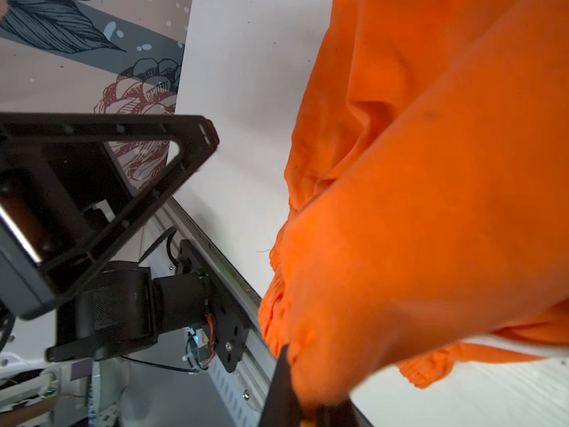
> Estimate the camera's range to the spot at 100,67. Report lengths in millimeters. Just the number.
479
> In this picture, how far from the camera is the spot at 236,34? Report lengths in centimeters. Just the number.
35.1
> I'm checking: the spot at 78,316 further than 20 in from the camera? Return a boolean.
False
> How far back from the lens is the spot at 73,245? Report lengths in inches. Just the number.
3.9
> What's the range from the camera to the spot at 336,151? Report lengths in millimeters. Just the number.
187
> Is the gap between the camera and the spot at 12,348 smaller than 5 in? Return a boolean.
False
